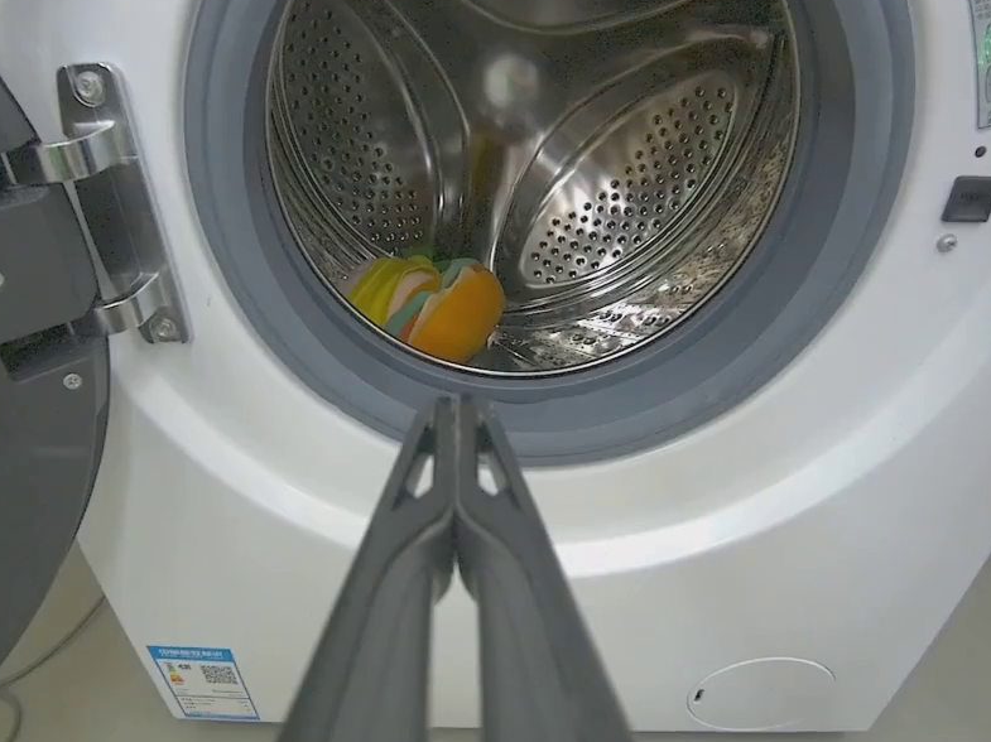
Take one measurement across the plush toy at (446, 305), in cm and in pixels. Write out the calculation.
Physical size ~ 14.0 cm
Edges: (363, 263), (494, 329)
Size in the image = sqrt((494 - 363)**2 + (329 - 263)**2) = 147 px
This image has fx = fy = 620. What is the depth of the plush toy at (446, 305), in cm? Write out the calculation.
Depth = focal length * physical size / size in the image = 620 * 14.0 / 147 = 59.0 cm
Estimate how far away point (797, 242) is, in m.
0.331
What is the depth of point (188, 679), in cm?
50.9
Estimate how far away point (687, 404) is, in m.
0.356
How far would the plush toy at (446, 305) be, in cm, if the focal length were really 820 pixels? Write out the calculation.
Depth = focal length * physical size / size in the image = 820 * 14.0 / 147 = 78.1 cm
